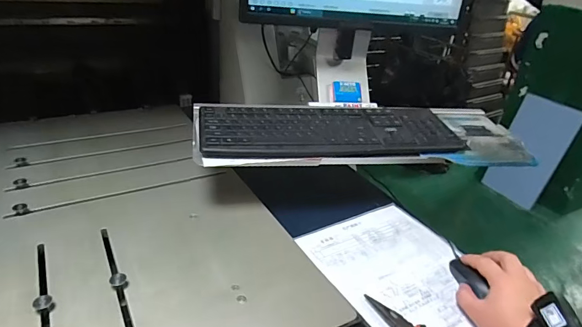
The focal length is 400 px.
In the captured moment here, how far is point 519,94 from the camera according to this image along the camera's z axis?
2.39 meters

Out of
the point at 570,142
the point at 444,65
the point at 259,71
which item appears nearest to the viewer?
the point at 259,71

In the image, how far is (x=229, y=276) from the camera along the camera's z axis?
50.4 centimetres

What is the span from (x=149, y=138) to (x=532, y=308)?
29.05 inches

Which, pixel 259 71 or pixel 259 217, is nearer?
pixel 259 217

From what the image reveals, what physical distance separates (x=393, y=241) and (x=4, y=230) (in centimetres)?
56.4

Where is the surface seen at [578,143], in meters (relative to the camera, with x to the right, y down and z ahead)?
(1.586, -0.108, 2.177)

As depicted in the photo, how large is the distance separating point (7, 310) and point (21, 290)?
0.03 metres

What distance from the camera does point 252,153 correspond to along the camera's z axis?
596 millimetres

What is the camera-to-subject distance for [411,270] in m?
0.56

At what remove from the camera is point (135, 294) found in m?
0.47

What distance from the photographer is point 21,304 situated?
17.73 inches

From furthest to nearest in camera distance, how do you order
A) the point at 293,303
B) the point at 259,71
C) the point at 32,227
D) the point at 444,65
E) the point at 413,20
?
the point at 444,65
the point at 259,71
the point at 413,20
the point at 32,227
the point at 293,303

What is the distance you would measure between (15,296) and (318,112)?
0.51m

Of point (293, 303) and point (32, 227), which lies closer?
point (293, 303)

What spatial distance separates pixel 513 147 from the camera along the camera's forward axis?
2.376 feet

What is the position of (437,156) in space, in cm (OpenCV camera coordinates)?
(24.1, -1.1, 65.1)

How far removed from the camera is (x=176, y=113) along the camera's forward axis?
982mm

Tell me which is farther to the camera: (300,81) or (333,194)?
(300,81)

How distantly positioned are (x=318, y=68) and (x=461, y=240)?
66.52 inches

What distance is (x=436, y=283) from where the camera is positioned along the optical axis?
0.54m

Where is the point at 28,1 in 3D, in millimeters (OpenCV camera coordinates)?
(-740, -457, 1113)

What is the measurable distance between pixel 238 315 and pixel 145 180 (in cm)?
35.3
